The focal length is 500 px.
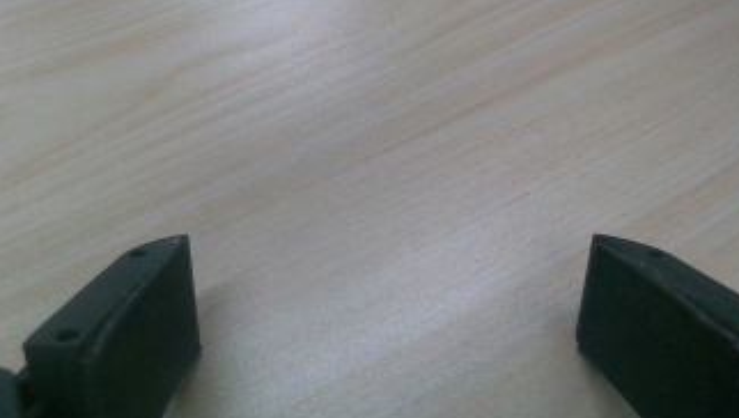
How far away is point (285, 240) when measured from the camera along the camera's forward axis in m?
0.12

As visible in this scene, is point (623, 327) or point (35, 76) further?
point (35, 76)

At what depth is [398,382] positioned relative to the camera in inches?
4.07

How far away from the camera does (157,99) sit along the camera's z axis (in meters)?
0.14

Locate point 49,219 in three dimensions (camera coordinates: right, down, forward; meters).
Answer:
(-0.080, 0.002, 0.118)

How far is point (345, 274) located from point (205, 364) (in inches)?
1.44

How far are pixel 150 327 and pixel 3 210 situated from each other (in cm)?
7.7

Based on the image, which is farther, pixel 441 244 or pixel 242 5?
pixel 242 5

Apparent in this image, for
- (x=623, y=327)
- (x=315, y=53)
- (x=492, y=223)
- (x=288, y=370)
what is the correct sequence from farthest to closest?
(x=315, y=53) → (x=492, y=223) → (x=288, y=370) → (x=623, y=327)

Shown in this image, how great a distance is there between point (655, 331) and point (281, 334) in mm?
70

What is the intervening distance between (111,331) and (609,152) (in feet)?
0.42

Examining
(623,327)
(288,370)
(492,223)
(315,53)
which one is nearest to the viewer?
(623,327)

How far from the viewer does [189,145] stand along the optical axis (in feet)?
0.43

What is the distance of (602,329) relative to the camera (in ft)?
0.29

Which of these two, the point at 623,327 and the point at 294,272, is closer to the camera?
the point at 623,327

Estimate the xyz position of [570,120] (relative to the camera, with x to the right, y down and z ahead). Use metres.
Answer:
(0.056, -0.025, 0.144)

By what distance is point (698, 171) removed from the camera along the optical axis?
13.7 centimetres

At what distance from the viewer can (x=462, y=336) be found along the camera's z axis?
0.11m

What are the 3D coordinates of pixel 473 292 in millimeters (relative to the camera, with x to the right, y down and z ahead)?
(24, 19, 115)

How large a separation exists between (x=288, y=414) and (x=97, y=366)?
4.9 centimetres

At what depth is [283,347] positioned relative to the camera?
10.6 centimetres

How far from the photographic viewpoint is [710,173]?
5.39 inches

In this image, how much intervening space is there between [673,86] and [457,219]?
0.08 meters
